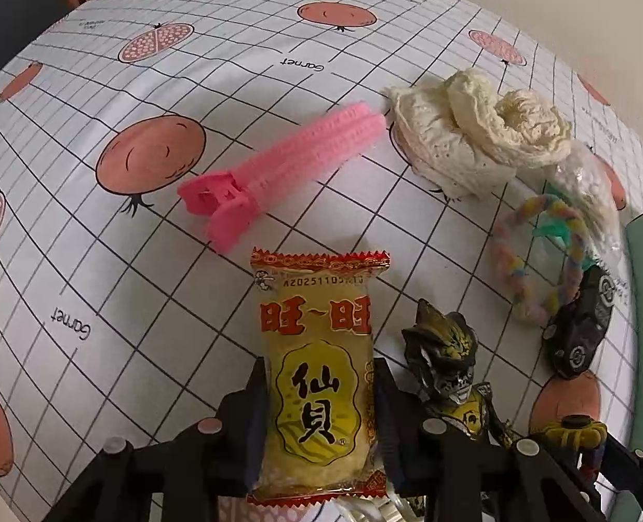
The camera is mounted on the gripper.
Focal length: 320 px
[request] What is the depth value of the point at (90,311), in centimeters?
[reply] About 13.9 cm
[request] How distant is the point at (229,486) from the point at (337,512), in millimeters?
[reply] About 91 mm
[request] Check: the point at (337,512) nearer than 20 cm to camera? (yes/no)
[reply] Yes
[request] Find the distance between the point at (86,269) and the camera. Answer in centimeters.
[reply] About 14.6 cm
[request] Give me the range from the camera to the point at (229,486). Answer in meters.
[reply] About 0.057 m
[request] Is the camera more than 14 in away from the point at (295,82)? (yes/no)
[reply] No
